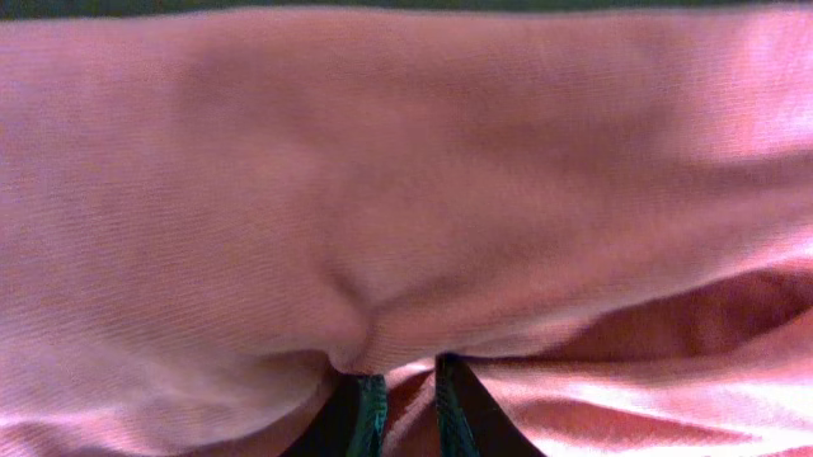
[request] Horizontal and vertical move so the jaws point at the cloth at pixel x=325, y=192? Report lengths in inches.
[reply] 0.6 inches to the left and 1.7 inches up.
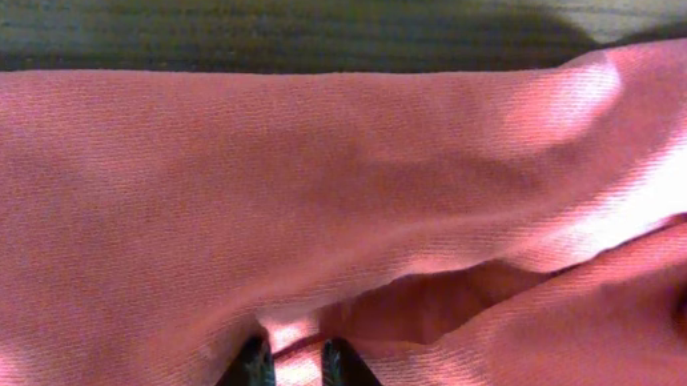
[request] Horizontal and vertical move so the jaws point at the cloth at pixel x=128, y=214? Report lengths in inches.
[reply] 1.3 inches to the left and 1.2 inches up.
